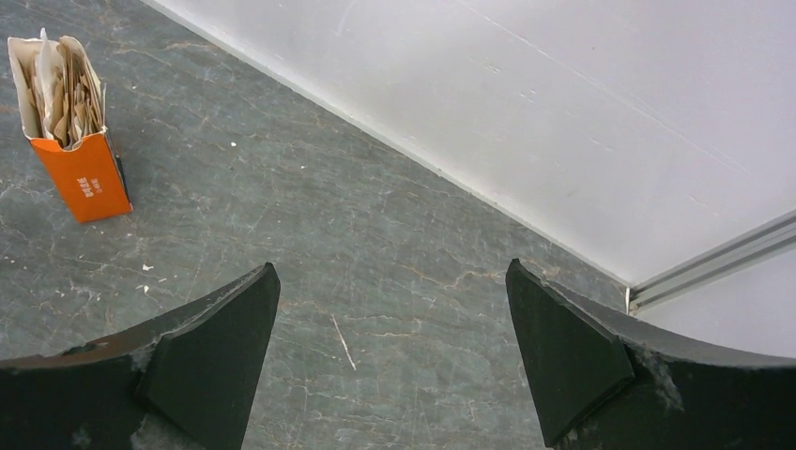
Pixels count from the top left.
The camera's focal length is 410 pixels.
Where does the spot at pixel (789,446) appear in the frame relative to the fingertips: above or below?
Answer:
below
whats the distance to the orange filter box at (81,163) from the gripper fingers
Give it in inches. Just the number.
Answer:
14.6
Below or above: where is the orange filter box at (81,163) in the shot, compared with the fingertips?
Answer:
above
